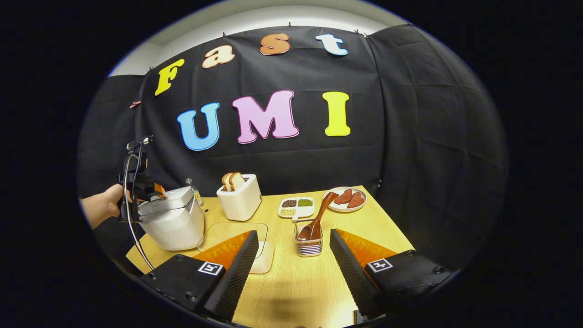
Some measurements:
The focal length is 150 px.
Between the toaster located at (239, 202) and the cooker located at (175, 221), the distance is 277 millimetres.
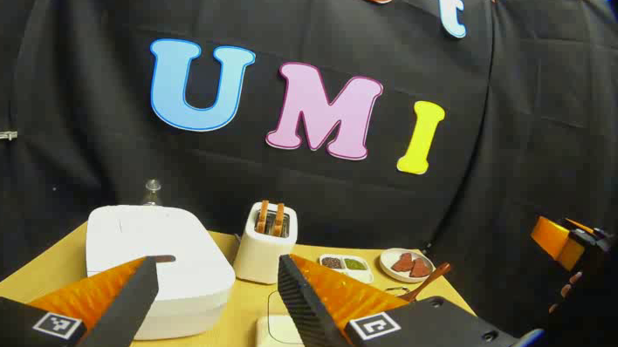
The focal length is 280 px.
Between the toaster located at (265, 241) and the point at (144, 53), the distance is 711 millimetres.
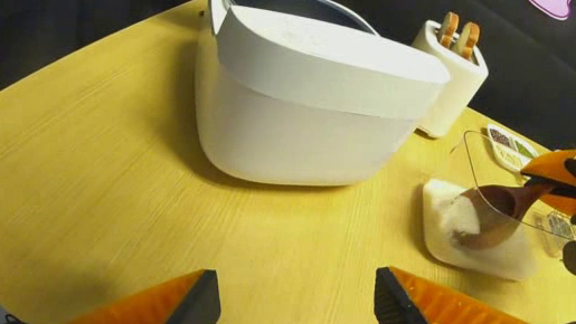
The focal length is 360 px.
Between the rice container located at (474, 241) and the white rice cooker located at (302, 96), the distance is 276 millimetres.
